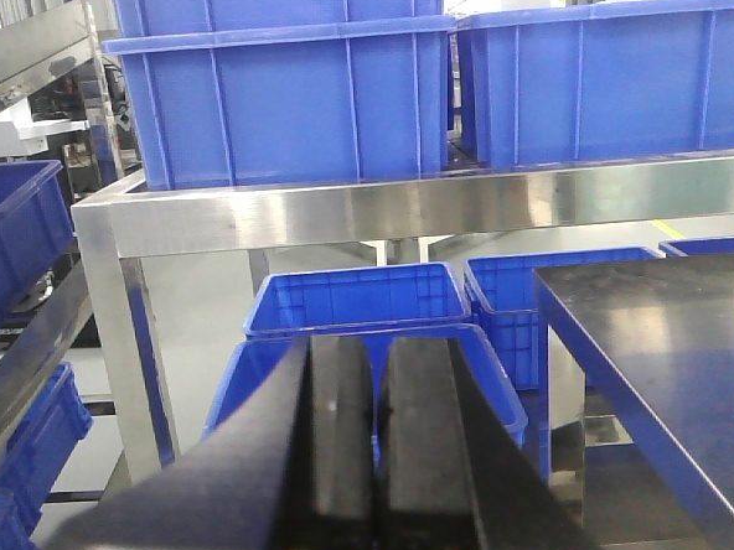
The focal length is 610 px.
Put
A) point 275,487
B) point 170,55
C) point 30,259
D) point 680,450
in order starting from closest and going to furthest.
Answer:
point 275,487 < point 680,450 < point 170,55 < point 30,259

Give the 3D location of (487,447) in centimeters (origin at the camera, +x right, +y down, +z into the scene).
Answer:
(1.6, 2.3, 8.5)

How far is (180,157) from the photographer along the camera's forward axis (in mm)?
634

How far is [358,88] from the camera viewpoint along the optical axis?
2.005 ft

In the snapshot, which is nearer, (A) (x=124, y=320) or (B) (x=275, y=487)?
(B) (x=275, y=487)

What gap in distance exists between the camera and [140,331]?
0.636 meters

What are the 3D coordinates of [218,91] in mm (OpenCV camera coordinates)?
(-149, -185, 605)

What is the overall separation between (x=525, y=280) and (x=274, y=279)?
2.139 feet

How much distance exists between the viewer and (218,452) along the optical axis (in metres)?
0.078

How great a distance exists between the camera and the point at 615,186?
1.985 feet

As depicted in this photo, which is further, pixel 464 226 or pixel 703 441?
pixel 464 226

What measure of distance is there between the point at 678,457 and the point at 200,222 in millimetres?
438

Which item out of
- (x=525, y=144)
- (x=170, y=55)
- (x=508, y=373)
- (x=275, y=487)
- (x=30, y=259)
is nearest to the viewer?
(x=275, y=487)

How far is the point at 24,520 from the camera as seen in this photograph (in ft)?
3.492

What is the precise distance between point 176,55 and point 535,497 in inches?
24.02

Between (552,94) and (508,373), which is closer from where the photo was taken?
(552,94)

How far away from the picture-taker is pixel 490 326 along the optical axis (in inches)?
48.48

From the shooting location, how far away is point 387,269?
4.698ft

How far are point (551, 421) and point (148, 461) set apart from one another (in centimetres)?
42.7

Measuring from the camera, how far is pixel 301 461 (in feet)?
0.276

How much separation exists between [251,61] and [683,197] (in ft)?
1.478

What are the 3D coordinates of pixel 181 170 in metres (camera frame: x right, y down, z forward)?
(-0.195, -0.111, 0.638)

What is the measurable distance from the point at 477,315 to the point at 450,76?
690 mm
